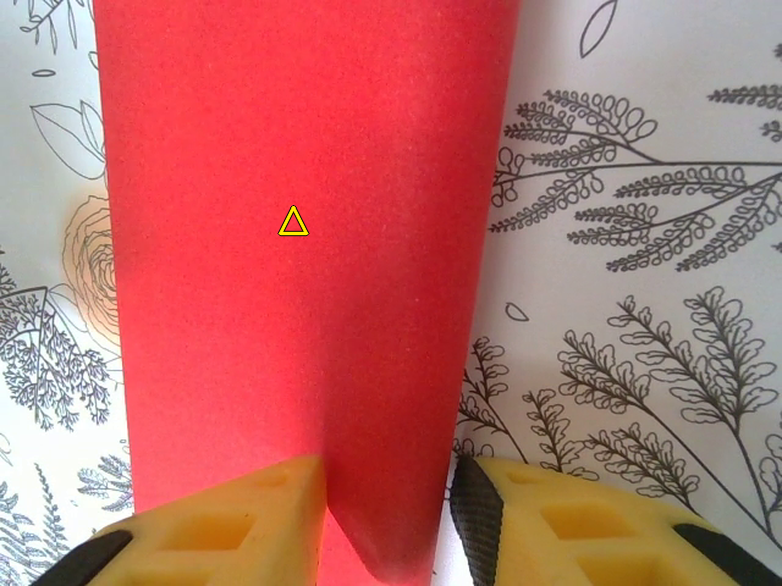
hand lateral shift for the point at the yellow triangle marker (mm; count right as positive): -20
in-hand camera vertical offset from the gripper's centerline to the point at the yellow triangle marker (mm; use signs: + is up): +46
